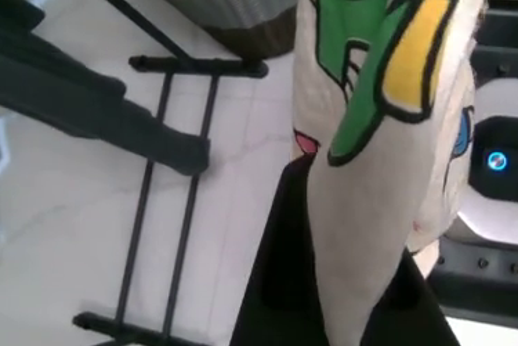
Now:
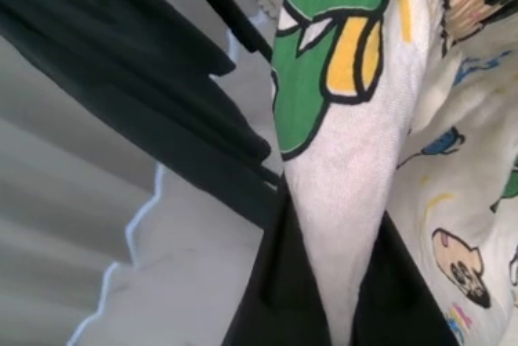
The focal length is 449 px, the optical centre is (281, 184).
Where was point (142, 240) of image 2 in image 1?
[1, 207]
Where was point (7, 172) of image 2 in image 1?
out of view
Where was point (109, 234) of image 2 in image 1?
out of view
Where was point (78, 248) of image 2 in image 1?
out of view
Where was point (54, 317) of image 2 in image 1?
out of view
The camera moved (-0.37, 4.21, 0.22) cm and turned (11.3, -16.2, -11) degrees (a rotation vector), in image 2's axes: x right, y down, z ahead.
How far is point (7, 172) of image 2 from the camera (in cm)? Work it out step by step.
Same point in image 1: out of view, so can't triangulate
Depth ≈ 117.1 cm
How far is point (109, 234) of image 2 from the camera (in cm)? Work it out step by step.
Same point in image 1: out of view, so can't triangulate
Depth ≈ 143.3 cm
